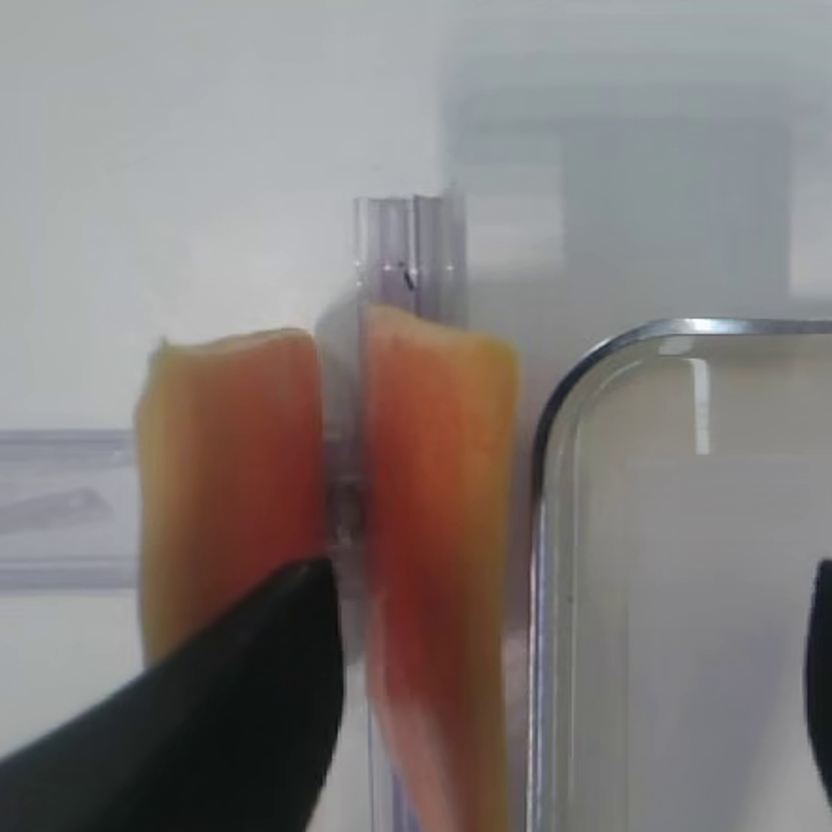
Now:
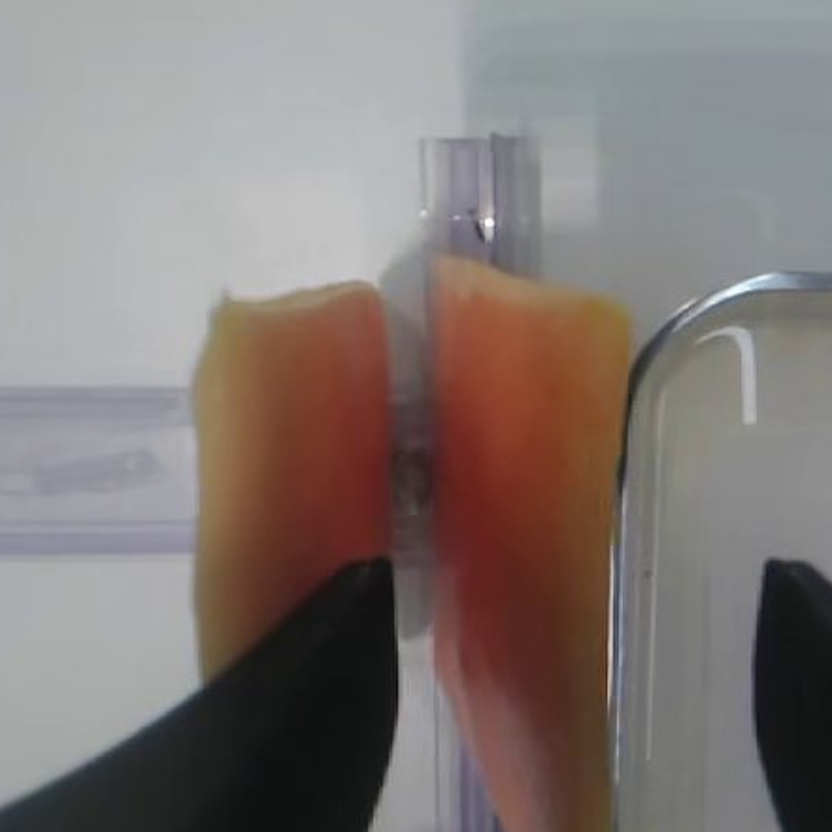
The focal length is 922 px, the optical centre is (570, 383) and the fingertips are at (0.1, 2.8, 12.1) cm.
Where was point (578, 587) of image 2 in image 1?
[482, 614]
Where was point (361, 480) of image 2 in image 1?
[290, 508]
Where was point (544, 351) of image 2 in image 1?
[457, 394]
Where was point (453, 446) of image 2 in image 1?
[379, 480]
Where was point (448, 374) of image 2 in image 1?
[374, 413]
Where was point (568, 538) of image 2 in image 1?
[477, 567]
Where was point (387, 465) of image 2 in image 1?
[321, 499]
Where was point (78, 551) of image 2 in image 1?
[25, 587]
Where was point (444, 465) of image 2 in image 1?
[372, 497]
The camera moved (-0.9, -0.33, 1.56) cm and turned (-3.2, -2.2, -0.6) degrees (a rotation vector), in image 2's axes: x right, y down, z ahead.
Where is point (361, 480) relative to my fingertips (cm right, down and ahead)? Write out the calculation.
Same point in image 1: (290, 508)
Lens distortion: small
Corrected for the turn = (290, 508) rotated by (3.2, 2.2, 0.6) degrees = (329, 452)
Disparity in x = 329 − 361 = -32 px
Pixels from centre = 329 − 570 = -241 px
Depth = (focal length × move right − pixels from centre × move ahead) / disparity = (922 × (-0.9) − (-241) × 1.56) / (-32) = (-829.8 − (-375.96)) / (-32) = -453.84 / (-32) = 14.2 cm
Right of the camera = (x − centre x) × depth / focal length = (361 − 570) × 14.2 / 922 = -3.2 cm
Down from the camera = (y − centre y) × depth / focal length = (480 − 383) × 14.2 / 922 = 1.5 cm
From the fingertips = (right, down, depth) − fingertips = (-3.2, 1.5, 14.2) − (0.1, 2.8, 12.1) = (-3.3, -1.3, 2.1) cm
Between the fingers? no
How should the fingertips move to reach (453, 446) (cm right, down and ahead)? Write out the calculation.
Same point in image 1: (379, 480)
Lens distortion: small
Corrected for the turn = (379, 480) rotated by (3.2, 2.2, 0.6) degrees = (416, 426)
Disparity in x = 416 − 453 = -37 px
Pixels from centre = 416 − 570 = -154 px
Depth = (focal length × move right − pixels from centre × move ahead) / disparity = (922 × (-0.9) − (-154) × 1.56) / (-37) = (-829.8 − (-240.24)) / (-37) = -589.56 / (-37) = 15.9 cm
Right of the camera = (x − centre x) × depth / focal length = (453 − 570) × 15.9 / 922 = -2.0 cm
Down from the camera = (y − centre y) × depth / focal length = (446 − 383) × 15.9 / 922 = 1.1 cm
From the fingertips = (right, down, depth) − fingertips = (-2.0, 1.1, 15.9) − (0.1, 2.8, 12.1) = (-2.1, -1.7, 3.8) cm
Between the fingers? no
